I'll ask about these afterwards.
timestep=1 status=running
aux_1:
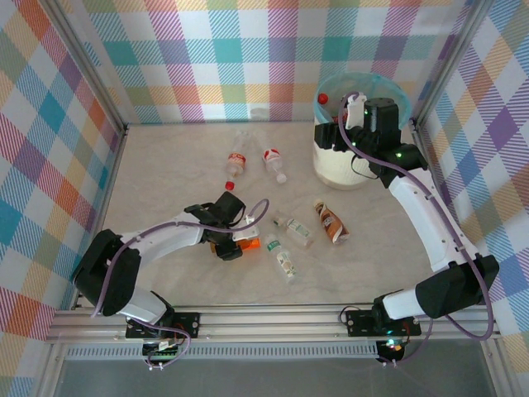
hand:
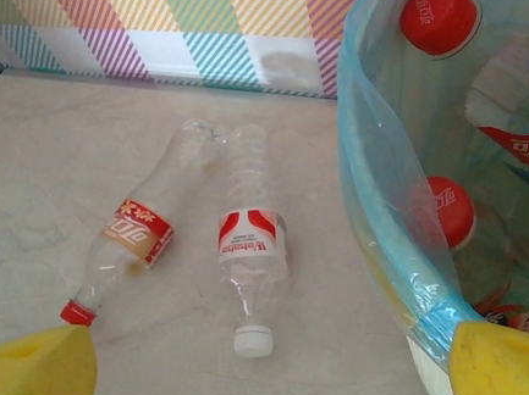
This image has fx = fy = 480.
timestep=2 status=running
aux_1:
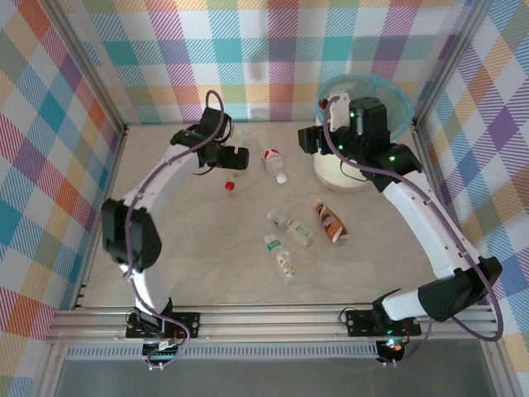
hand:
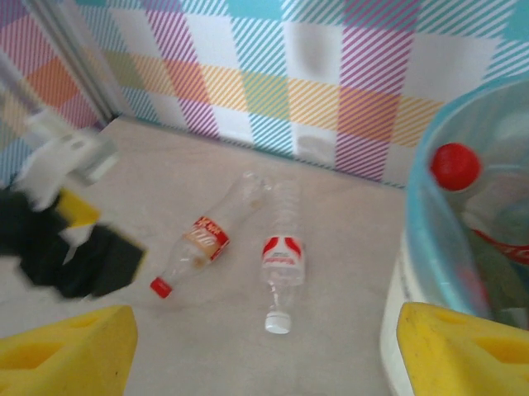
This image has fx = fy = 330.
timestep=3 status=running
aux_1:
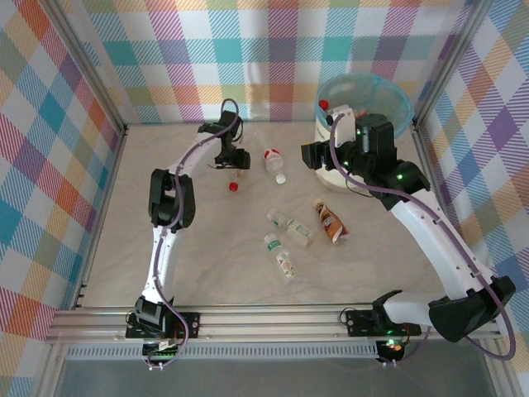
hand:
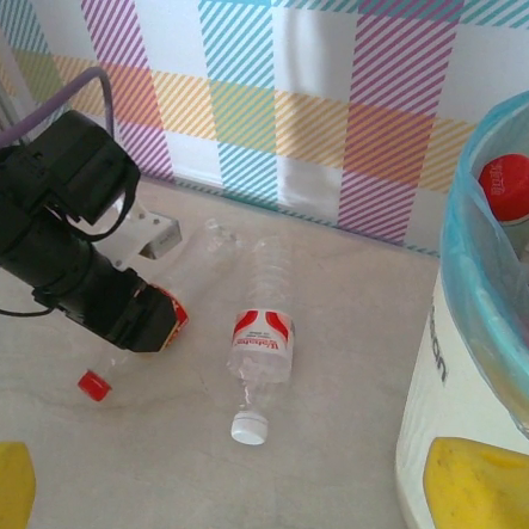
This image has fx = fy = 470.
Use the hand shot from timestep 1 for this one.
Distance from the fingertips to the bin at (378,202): 68 mm.
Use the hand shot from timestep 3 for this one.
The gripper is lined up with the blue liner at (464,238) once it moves 96 mm right and 8 mm up.
